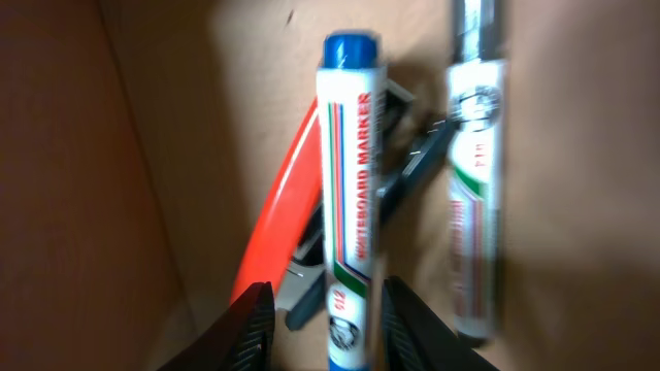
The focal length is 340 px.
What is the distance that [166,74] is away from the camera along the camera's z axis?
0.393 feet

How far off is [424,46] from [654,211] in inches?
3.62

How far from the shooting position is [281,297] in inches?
4.83

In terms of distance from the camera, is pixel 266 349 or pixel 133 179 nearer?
pixel 266 349

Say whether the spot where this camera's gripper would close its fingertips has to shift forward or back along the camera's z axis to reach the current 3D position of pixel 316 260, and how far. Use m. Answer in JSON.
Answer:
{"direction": "forward", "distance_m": 0.021}

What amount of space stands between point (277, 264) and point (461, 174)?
65 millimetres

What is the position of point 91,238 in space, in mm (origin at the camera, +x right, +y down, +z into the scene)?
(-79, 18, 111)

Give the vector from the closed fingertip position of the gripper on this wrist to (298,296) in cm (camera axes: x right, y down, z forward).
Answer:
(-1.0, 0.6, 2.7)

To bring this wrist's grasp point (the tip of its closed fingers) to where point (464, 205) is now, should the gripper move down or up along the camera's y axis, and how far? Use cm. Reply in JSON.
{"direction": "up", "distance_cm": 2.8}

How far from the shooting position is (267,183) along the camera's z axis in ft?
0.42

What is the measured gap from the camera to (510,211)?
0.12 metres

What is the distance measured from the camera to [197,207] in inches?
5.36

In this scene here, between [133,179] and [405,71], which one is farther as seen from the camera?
[133,179]

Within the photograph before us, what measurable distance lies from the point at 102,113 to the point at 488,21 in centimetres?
12.7

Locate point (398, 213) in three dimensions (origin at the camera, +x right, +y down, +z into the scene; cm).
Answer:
(2.6, 1.1, 12.3)

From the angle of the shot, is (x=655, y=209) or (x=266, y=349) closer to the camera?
(x=266, y=349)

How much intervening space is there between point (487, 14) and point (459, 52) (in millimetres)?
11

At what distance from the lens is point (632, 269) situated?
115 millimetres

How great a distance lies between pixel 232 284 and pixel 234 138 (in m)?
0.07

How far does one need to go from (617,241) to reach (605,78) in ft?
0.18

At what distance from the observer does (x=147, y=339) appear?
0.436 feet

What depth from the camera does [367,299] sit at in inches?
3.79

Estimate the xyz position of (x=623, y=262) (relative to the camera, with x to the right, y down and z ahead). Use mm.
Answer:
(103, 27, 115)

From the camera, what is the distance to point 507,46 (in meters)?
0.10

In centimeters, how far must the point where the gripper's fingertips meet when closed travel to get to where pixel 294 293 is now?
2.9
